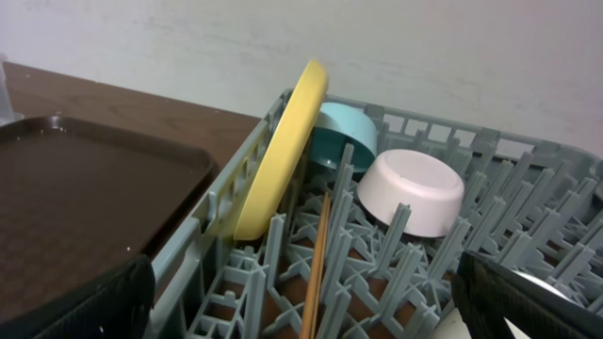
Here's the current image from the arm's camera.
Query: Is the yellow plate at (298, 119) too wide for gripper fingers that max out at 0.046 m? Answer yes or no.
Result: no
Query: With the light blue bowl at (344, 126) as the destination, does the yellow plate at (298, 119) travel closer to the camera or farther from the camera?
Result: farther
